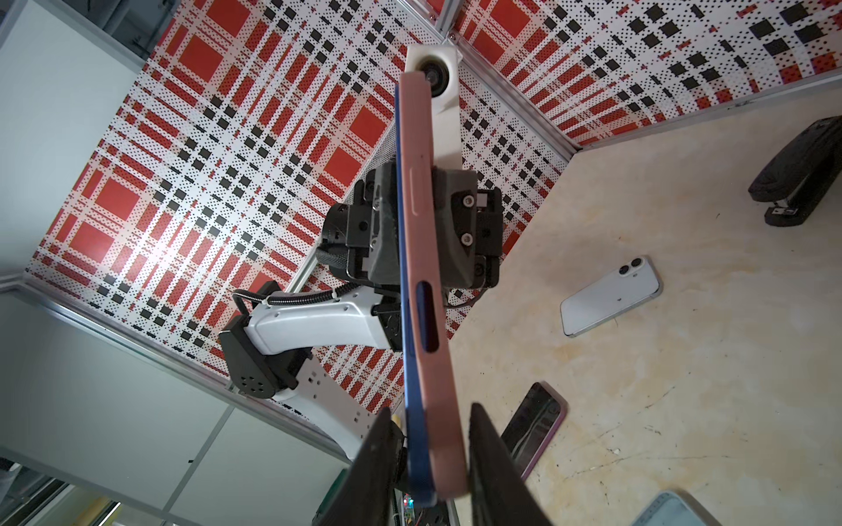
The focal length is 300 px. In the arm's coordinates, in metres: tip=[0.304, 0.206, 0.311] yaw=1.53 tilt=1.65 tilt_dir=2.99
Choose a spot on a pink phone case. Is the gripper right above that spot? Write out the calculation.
Pink phone case: pixel (426, 254)
Going straight down, the gripper lands: below the image
Offset right in the image ≈ 0.038 m
Offset up in the image ≈ 0.015 m
Image right, in the arm's axes = (cos(yaw), sin(yaw)) = (cos(1.53), sin(1.53)) = (0.041, 0.999)
Image up, in the arm's axes = (-sin(yaw), cos(yaw)) = (-0.999, 0.041)
Move = offset right × image right + offset up × image up = 0.038 × (0.041, 0.999) + 0.015 × (-0.999, 0.041) = (-0.013, 0.039) m
New position = tip + move = (0.304, 0.206) + (-0.013, 0.039) = (0.291, 0.245) m
Length of the move = √((-0.013)² + 0.039²) = 0.041 m
Lined up (within 0.02 m)? 0.041 ≥ 0.02, so no
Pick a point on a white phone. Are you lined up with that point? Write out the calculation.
White phone: pixel (611, 296)
Going straight down, the gripper lands: below the image
Offset right in the image ≈ 0.083 m
Offset up in the image ≈ 0.315 m
Image right, in the arm's axes = (cos(yaw), sin(yaw)) = (cos(1.53), sin(1.53)) = (0.041, 0.999)
Image up, in the arm's axes = (-sin(yaw), cos(yaw)) = (-0.999, 0.041)
Move = offset right × image right + offset up × image up = 0.083 × (0.041, 0.999) + 0.315 × (-0.999, 0.041) = (-0.311, 0.096) m
New position = tip + move = (0.304, 0.206) + (-0.311, 0.096) = (-0.007, 0.302) m
Length of the move = √((-0.311)² + 0.096²) = 0.325 m
Lined up (within 0.02 m)? 0.325 ≥ 0.02, so no
